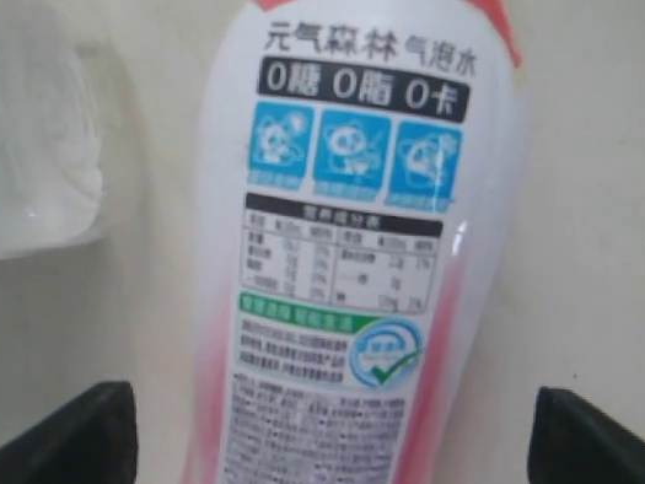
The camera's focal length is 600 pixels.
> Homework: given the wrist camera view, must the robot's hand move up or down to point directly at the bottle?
up
